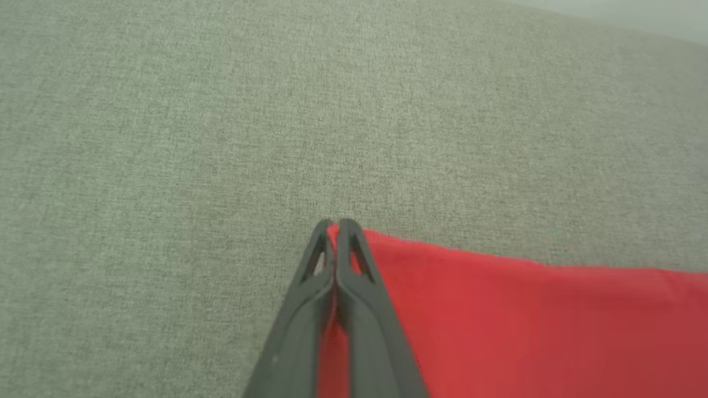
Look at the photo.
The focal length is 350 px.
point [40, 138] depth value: 14.0 centimeters
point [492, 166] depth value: 17.0 centimeters
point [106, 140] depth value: 14.4 centimeters
